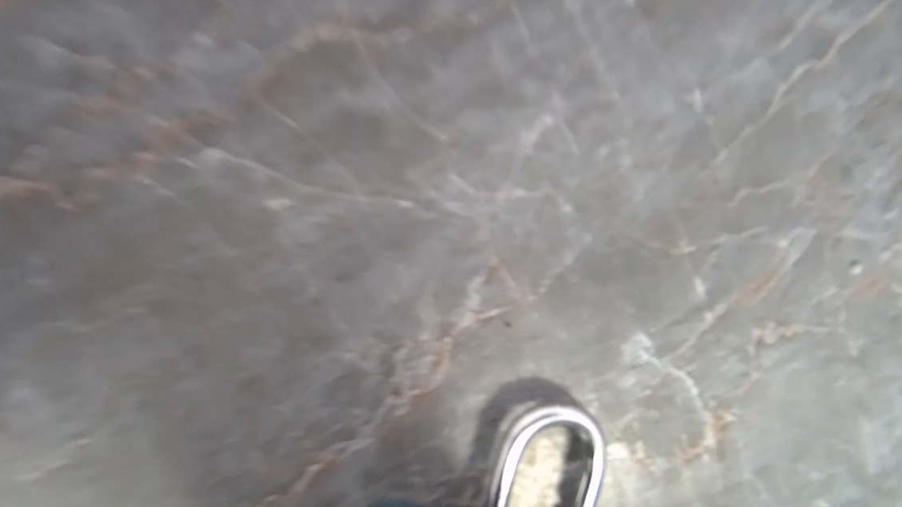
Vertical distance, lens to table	10 centimeters
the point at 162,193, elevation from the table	0 centimeters
